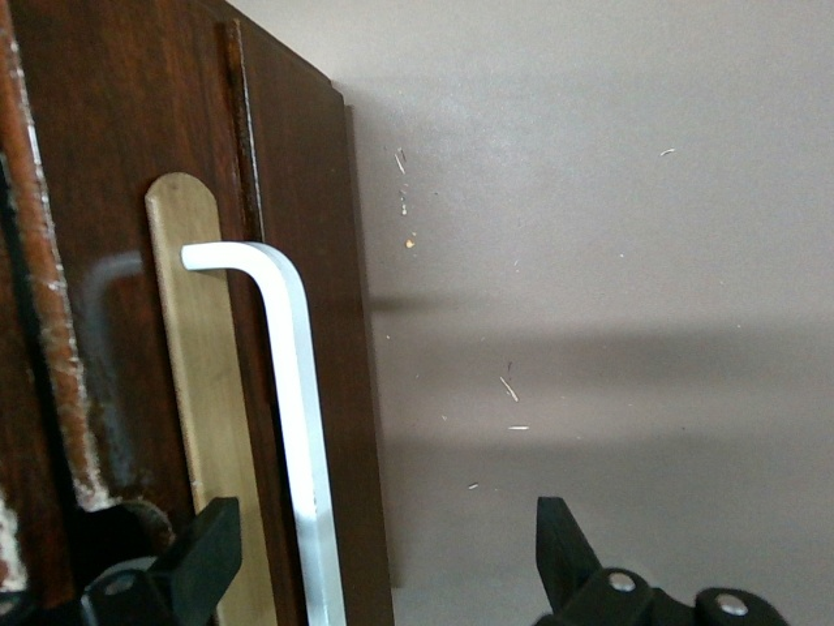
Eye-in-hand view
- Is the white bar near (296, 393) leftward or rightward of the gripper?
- left
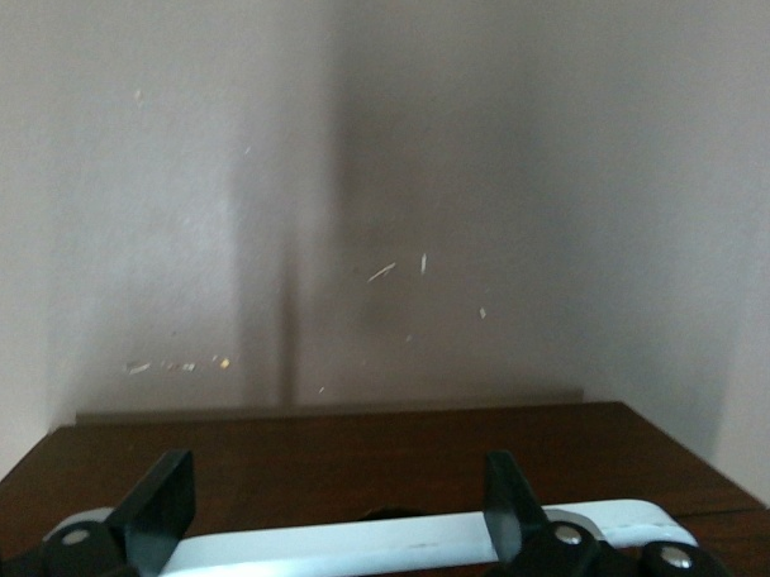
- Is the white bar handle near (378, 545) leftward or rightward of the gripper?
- right
